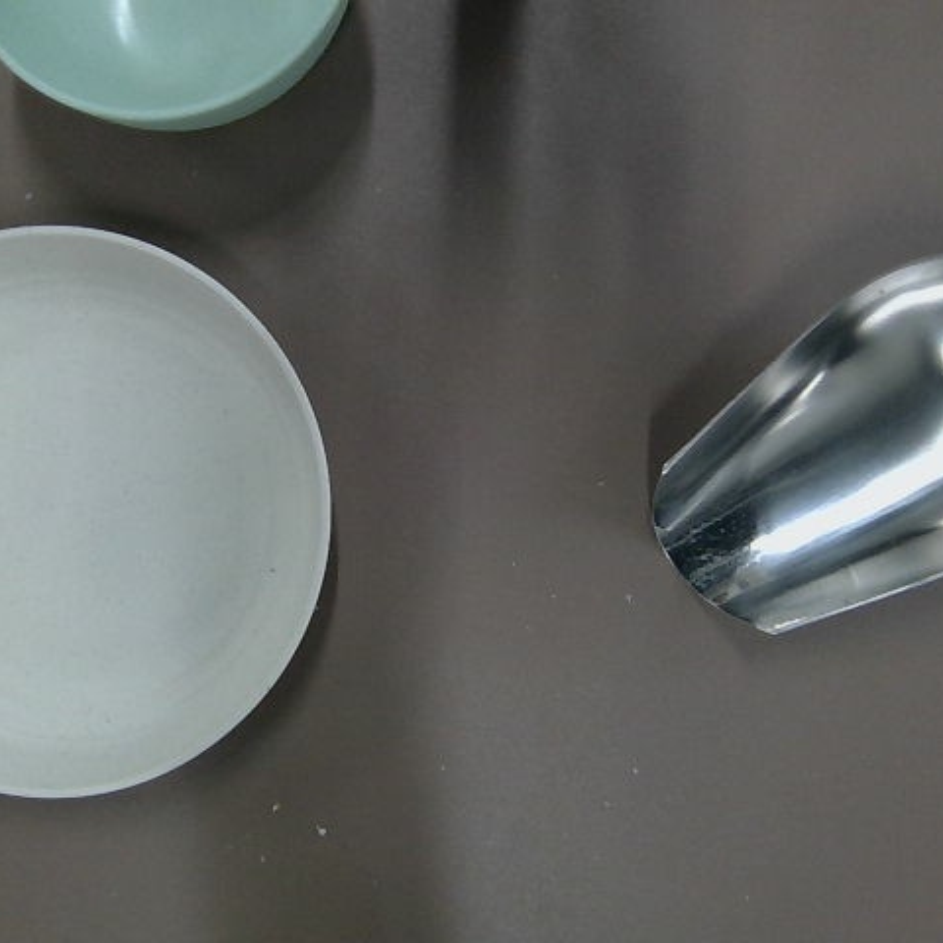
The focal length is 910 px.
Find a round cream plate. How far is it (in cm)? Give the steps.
Position in the image: (69, 480)
Edge pixels: (67, 228), (67, 794)
Apparent span = 794 − 228 = 566 px
True span ≈ 20.2 cm
Distance from the camera = focal length × true span / apparent span = 910 × 20.2 / 566 = 32.5 cm
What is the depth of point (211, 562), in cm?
34.0
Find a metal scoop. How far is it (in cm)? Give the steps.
Position in the image: (887, 460)
Edge pixels: (823, 319), (928, 579)
Apparent span = √((928 − 823)² + (579 − 319)²) = 280 px
True span ≈ 9.4 cm
Distance from the camera = focal length × true span / apparent span = 910 × 9.4 / 280 = 30.6 cm
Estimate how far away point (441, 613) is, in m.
0.337
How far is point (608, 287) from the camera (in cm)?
33.3
